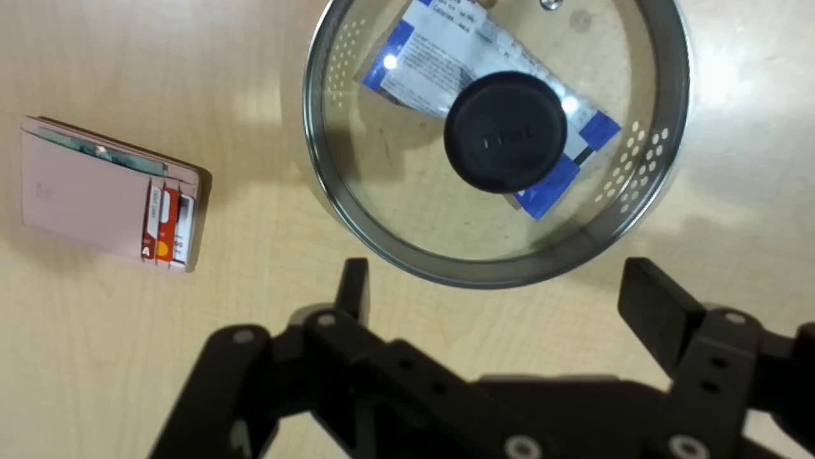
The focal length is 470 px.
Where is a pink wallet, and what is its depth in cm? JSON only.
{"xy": [83, 190], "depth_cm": 29.6}
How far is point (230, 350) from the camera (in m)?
0.101
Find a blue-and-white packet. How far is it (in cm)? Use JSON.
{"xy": [427, 71], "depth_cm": 25.5}
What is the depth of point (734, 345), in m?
0.107
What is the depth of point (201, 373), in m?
0.094
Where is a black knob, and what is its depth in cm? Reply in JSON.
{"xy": [506, 131], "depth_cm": 20.3}
